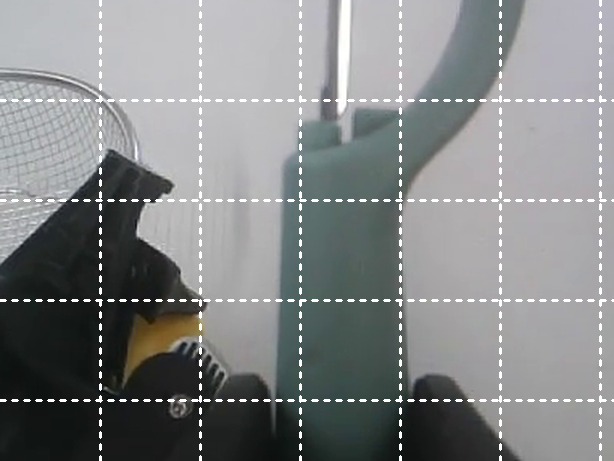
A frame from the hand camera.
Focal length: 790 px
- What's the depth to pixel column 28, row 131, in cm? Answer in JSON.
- {"estimate_cm": 51.4}
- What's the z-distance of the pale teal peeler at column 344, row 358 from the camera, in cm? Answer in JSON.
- {"estimate_cm": 10.3}
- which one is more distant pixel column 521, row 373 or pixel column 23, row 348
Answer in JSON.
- {"estimate": "pixel column 521, row 373"}
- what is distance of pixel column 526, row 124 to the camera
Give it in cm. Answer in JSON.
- {"estimate_cm": 46.9}
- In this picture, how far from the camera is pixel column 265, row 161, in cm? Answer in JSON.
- {"estimate_cm": 49.2}
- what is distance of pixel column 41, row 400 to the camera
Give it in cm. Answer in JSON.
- {"estimate_cm": 23.6}
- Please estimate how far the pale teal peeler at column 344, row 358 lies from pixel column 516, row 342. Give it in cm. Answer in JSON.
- {"estimate_cm": 30.4}
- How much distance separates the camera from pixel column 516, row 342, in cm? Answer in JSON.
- {"estimate_cm": 38.7}
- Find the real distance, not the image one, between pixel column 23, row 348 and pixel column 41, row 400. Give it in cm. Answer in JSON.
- {"estimate_cm": 1.6}
